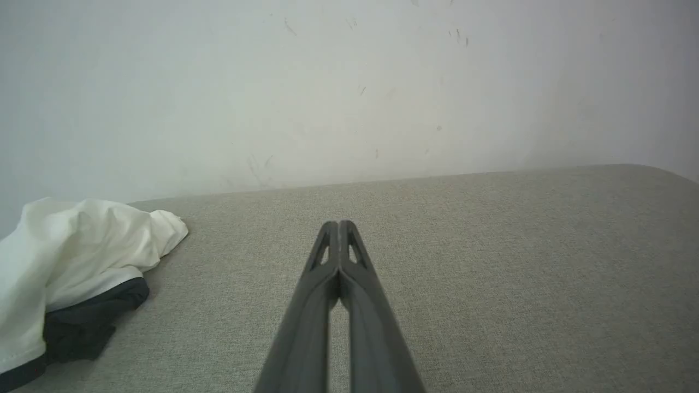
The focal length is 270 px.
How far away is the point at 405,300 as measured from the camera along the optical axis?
0.245m

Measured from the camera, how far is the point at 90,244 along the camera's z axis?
23.8 cm

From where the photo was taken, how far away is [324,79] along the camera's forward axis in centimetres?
48.5

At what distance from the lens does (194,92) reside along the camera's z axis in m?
0.482

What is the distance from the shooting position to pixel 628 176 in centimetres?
44.9

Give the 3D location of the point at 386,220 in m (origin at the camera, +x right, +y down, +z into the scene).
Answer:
(0.048, 0.039, 0.349)

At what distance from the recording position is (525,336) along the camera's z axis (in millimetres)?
214

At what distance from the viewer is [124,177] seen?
0.565 m

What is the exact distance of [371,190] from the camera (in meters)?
0.430

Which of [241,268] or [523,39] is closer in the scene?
[241,268]

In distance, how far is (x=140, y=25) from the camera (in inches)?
16.41

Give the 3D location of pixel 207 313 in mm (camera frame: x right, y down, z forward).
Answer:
(-129, 113, 246)

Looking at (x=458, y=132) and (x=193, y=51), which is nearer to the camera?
(x=193, y=51)

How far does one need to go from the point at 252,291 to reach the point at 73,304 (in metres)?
0.147

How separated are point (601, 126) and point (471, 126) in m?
0.305

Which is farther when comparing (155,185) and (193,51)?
(155,185)

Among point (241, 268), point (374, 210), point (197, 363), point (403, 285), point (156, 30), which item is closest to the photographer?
point (197, 363)

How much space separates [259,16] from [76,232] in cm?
38.3

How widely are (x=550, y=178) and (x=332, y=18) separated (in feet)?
1.456

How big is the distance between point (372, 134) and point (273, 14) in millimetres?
267

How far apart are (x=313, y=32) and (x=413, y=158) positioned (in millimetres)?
311

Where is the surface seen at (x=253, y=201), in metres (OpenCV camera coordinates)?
(-0.149, 0.017, 0.424)

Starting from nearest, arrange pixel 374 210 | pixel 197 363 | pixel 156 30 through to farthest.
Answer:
pixel 197 363, pixel 374 210, pixel 156 30
